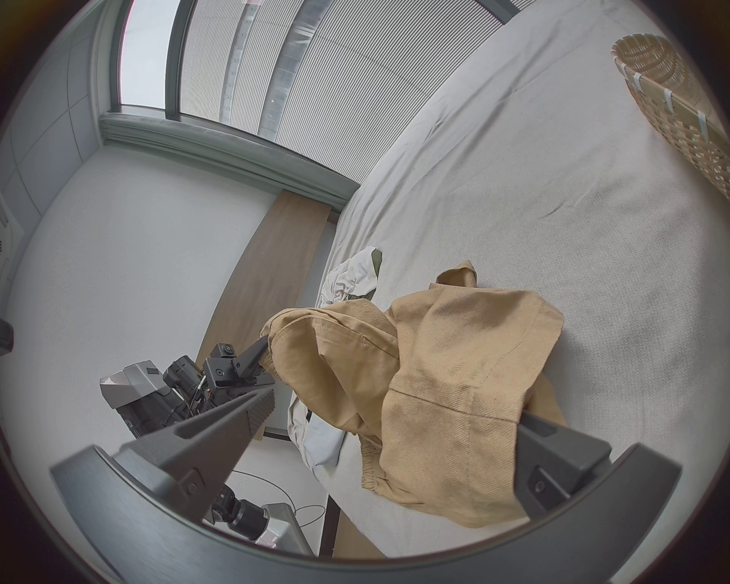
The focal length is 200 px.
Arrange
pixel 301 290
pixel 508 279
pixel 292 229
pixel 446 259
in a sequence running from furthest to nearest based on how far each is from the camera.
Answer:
pixel 292 229 → pixel 301 290 → pixel 446 259 → pixel 508 279

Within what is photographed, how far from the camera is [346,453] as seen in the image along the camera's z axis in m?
0.333

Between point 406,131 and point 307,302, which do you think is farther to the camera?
point 307,302

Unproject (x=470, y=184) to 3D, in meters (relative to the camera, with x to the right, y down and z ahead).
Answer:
(0.183, -0.186, 0.288)

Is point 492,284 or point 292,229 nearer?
point 492,284

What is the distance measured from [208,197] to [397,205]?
133.2 cm

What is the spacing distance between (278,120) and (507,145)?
4.452 feet

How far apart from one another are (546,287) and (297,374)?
0.260 metres

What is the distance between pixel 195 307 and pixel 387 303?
1.012 meters

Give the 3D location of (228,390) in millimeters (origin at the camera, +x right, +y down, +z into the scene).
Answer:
(-184, 132, 217)

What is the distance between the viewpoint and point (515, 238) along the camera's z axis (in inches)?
7.64

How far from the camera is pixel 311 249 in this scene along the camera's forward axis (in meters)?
1.200

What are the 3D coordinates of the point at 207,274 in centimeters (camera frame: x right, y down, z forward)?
(-87.1, -10.3, 90.8)

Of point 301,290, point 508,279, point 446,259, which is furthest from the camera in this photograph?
point 301,290

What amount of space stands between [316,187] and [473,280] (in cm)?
133.9

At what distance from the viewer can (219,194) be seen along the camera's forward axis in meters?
1.099

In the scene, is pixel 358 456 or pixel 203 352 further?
pixel 203 352

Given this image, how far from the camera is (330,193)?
4.207 ft

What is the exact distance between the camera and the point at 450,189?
336 millimetres

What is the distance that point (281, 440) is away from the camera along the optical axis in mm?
726

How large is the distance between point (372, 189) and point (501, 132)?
70.3 centimetres

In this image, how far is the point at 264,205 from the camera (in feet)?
4.092

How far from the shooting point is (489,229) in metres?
0.235
